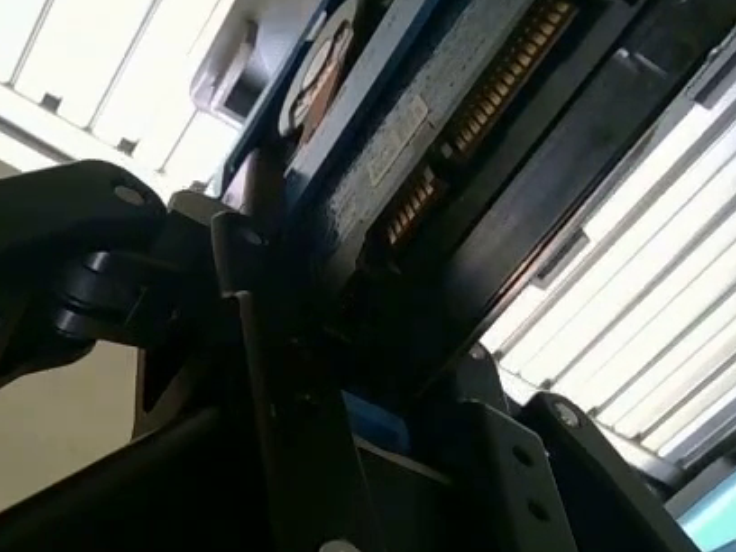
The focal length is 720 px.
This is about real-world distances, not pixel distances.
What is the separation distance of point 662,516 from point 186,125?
0.931ft

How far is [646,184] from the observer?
0.372 meters

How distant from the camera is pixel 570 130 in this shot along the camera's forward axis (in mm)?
101

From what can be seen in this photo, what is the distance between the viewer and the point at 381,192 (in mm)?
116

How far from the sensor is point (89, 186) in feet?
0.337

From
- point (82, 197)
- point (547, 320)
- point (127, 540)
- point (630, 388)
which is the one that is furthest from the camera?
point (630, 388)

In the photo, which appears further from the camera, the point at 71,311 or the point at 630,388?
the point at 630,388

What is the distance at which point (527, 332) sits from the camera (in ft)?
1.369

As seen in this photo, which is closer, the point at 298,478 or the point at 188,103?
the point at 298,478

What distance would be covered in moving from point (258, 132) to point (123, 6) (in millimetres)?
157

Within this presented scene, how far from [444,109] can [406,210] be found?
0.016m

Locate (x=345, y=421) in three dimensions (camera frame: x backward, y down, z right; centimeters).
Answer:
(-8.7, 1.7, -0.3)

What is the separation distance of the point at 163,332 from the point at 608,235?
320 mm

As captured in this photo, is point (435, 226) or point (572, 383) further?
point (572, 383)

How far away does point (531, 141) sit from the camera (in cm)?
10.3

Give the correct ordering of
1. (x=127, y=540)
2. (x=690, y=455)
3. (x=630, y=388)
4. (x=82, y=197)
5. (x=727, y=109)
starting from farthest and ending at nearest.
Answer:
1. (x=690, y=455)
2. (x=630, y=388)
3. (x=727, y=109)
4. (x=82, y=197)
5. (x=127, y=540)

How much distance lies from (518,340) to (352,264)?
321 millimetres

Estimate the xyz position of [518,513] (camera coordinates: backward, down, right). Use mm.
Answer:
(-88, 28, 18)

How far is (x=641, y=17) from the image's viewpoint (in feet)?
0.311

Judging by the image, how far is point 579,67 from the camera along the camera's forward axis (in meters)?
0.099

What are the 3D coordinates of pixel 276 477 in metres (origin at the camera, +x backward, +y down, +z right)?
(-0.073, 0.021, -0.009)

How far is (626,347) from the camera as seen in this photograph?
0.428 meters

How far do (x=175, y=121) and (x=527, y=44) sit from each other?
10.31 inches
